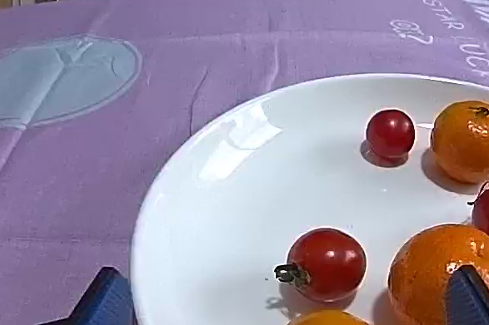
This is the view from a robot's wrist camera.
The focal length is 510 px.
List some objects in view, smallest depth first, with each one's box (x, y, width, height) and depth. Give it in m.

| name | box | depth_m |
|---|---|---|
| red cherry tomato | [275, 228, 91, 75] | 0.193 |
| red cherry tomato | [366, 109, 49, 53] | 0.276 |

